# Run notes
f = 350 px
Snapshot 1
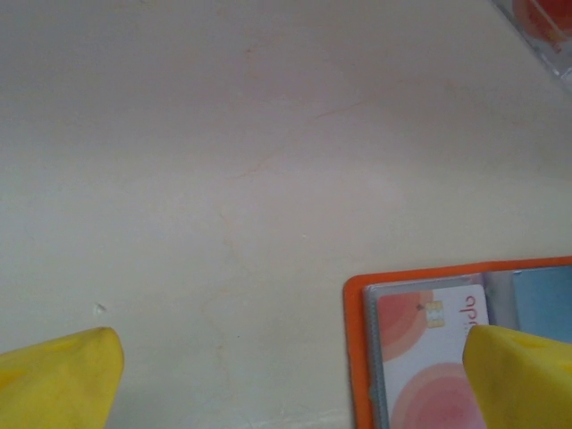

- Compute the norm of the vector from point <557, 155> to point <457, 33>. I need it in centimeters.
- I get 9.1 cm.
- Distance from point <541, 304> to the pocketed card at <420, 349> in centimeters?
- That's roughly 7.1 cm.
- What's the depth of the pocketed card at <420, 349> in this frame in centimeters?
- The pocketed card at <420, 349> sits about 15.9 cm away.
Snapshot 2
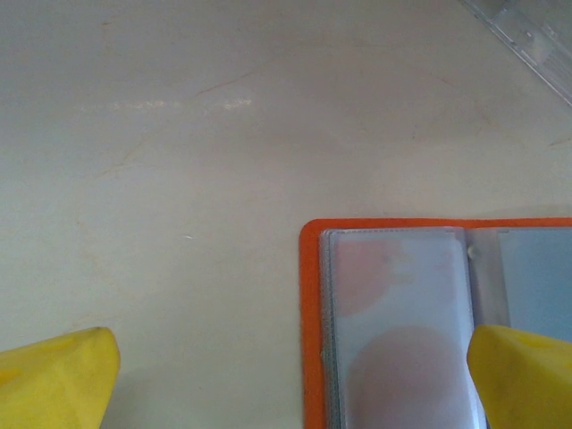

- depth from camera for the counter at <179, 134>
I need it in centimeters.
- I'd say 13.6 cm.
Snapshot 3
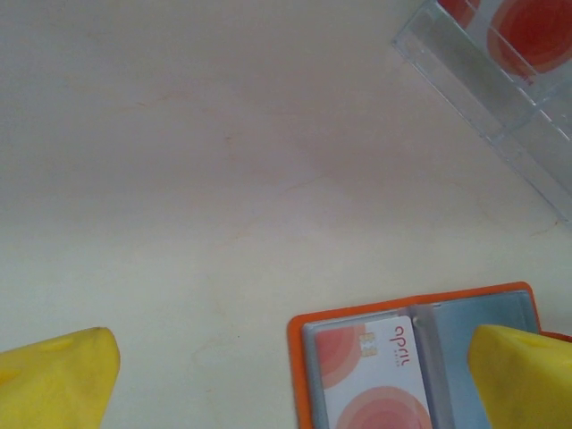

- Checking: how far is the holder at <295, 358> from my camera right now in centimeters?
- The camera is 18.3 cm from the holder at <295, 358>.
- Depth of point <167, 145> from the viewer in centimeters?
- Estimated at 19.4 cm.
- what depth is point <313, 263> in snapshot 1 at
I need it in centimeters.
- Approximately 16.0 cm.
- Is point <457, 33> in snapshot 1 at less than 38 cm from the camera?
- yes
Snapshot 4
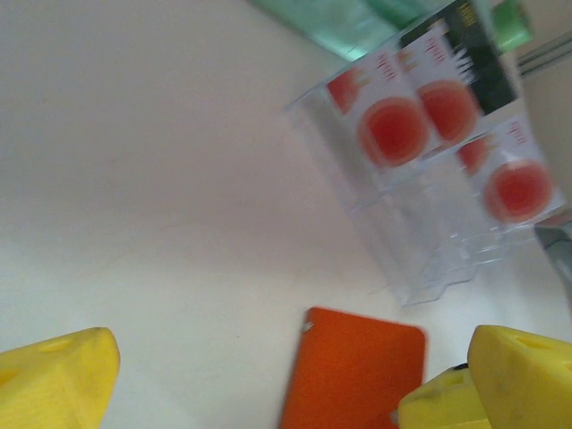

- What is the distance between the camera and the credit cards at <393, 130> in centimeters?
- Roughly 27.1 cm from the viewpoint.
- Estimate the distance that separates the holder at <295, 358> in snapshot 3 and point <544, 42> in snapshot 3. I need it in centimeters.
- The distance is about 23.7 cm.
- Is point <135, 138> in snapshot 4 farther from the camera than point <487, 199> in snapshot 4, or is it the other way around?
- I think point <487, 199> in snapshot 4.
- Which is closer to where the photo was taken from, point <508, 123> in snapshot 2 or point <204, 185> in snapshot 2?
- The closer one is point <204, 185> in snapshot 2.
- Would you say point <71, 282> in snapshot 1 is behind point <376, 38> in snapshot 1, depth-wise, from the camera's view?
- no
